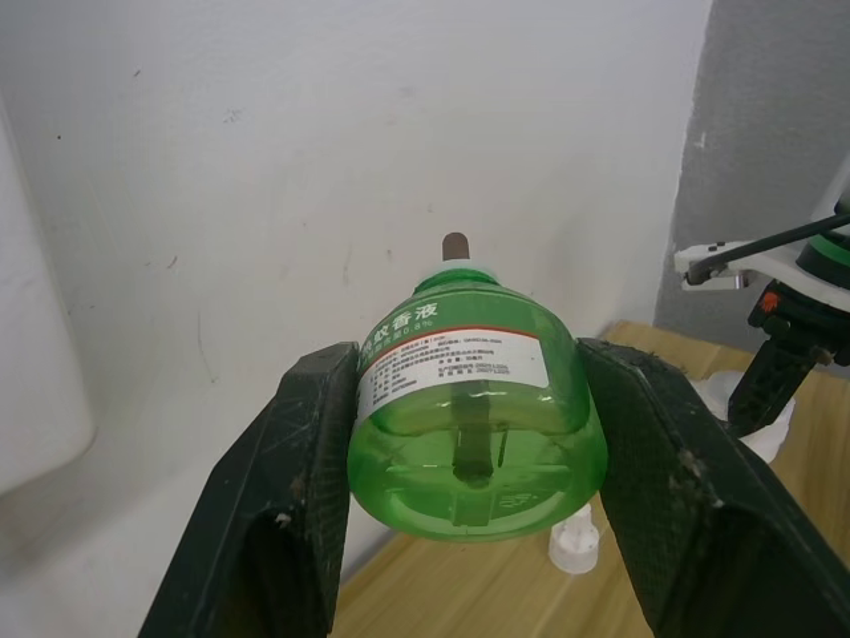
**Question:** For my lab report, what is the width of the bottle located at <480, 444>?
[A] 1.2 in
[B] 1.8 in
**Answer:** [B] 1.8 in

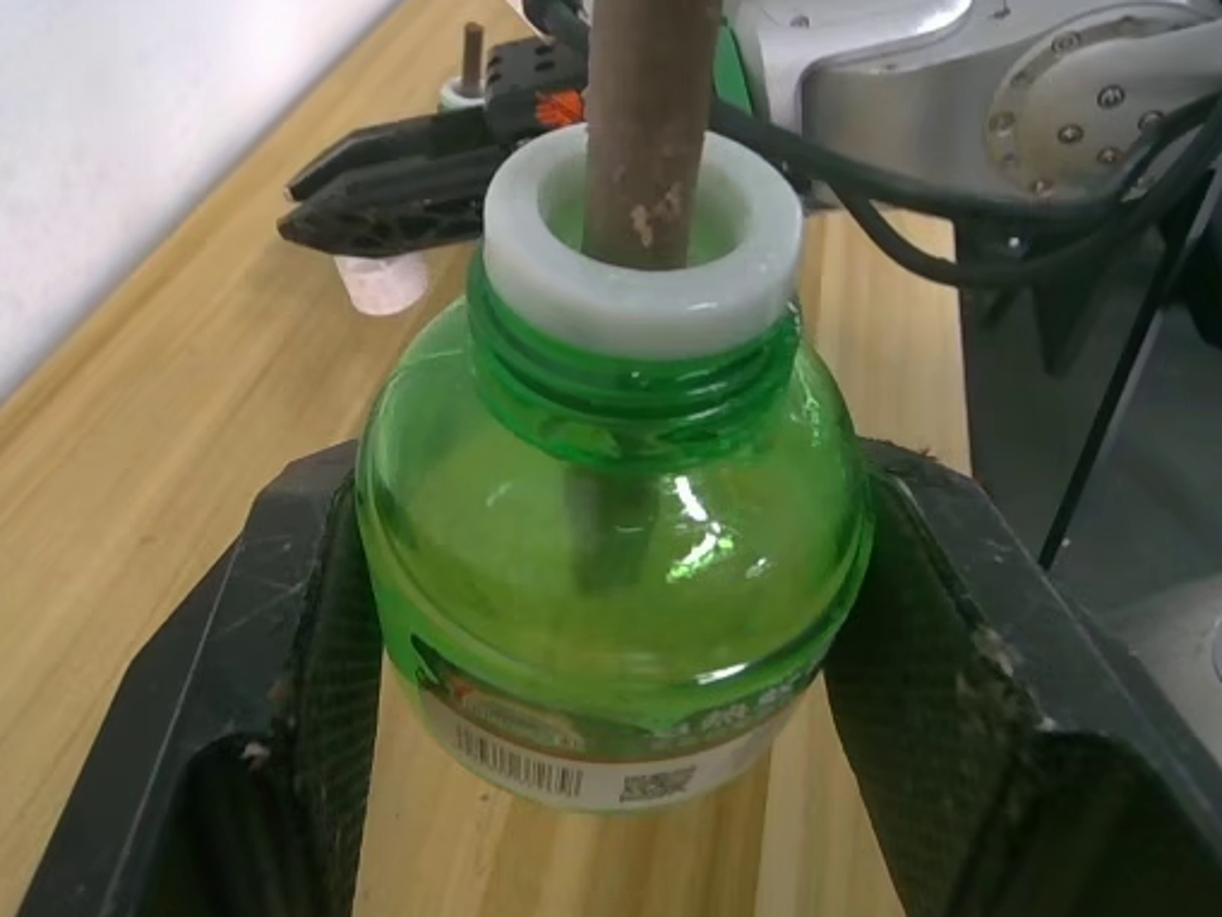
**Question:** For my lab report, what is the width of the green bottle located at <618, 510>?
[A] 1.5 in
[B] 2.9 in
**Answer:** [A] 1.5 in

